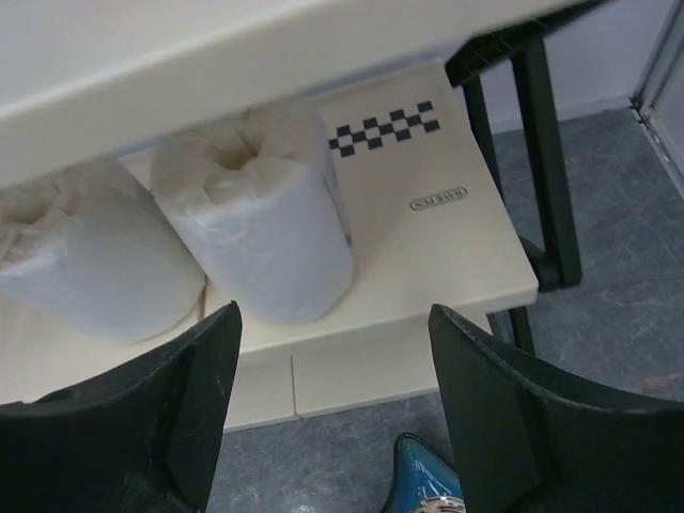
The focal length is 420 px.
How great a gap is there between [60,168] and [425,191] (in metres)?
0.24

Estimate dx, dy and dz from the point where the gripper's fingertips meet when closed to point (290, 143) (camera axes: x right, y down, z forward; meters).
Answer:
(-0.024, -0.079, 0.067)

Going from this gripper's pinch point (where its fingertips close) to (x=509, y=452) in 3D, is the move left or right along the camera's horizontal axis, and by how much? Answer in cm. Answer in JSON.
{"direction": "right", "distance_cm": 3.6}

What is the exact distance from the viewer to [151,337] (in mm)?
307

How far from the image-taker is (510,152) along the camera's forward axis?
1.952 feet

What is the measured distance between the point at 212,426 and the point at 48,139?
9.3cm

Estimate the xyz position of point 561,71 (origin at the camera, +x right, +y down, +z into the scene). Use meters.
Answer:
(0.306, -0.258, 0.571)

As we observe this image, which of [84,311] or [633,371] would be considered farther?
[633,371]

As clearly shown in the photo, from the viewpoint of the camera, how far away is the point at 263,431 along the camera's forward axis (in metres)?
0.49

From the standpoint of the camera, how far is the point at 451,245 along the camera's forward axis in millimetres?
286

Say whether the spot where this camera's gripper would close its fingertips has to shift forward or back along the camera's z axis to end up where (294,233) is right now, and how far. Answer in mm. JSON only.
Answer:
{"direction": "forward", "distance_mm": 67}

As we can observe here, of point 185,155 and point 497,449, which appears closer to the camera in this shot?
point 497,449

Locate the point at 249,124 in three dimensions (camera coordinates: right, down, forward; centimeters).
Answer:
(-5.1, -7.6, 23.7)

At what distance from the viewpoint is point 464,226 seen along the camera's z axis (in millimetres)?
291

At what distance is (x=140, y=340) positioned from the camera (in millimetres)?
308

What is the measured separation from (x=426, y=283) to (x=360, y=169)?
0.12 metres

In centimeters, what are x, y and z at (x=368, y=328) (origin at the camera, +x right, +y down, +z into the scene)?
(1.8, 4.7, 27.4)

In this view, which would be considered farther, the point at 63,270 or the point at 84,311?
the point at 84,311

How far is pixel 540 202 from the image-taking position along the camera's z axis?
270mm

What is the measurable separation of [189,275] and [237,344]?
17.0cm

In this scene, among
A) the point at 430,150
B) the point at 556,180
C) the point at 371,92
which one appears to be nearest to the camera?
the point at 556,180

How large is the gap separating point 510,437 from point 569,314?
446 millimetres

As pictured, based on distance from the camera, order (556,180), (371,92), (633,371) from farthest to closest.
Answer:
(633,371) > (371,92) > (556,180)

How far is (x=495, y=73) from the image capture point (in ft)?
1.86

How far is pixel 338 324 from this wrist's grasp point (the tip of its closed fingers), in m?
0.13

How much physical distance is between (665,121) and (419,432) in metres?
0.53

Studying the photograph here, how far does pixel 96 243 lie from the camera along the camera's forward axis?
0.756 ft
